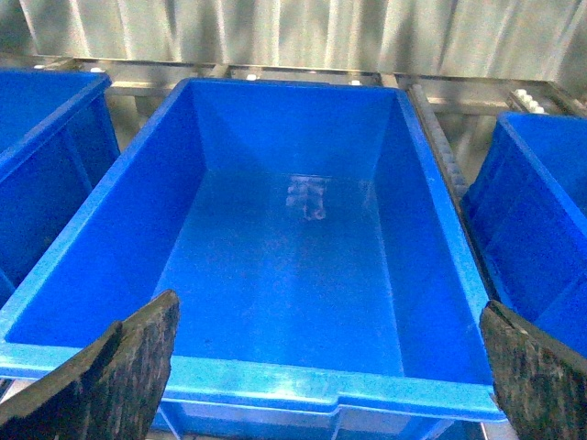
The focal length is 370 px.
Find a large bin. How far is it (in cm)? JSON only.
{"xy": [288, 205], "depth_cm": 63.6}
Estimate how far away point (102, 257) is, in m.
0.347
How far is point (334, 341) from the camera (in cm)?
43.4
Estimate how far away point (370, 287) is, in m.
0.500
